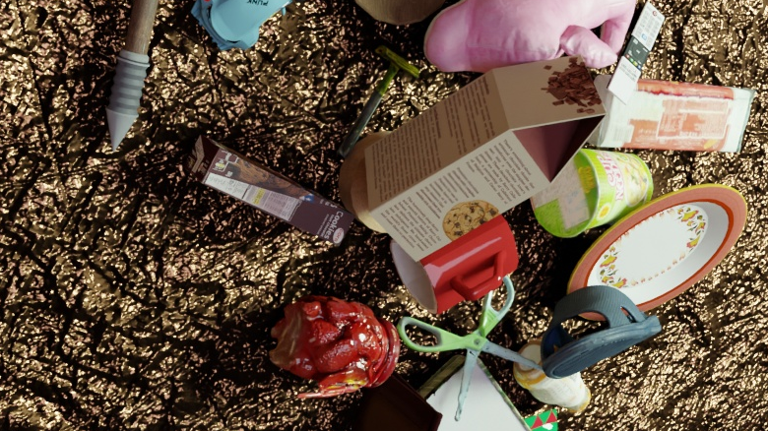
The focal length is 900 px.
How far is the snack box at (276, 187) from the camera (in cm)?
78.7
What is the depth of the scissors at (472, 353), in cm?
95.2
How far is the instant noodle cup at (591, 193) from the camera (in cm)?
96.6
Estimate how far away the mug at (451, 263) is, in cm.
88.3
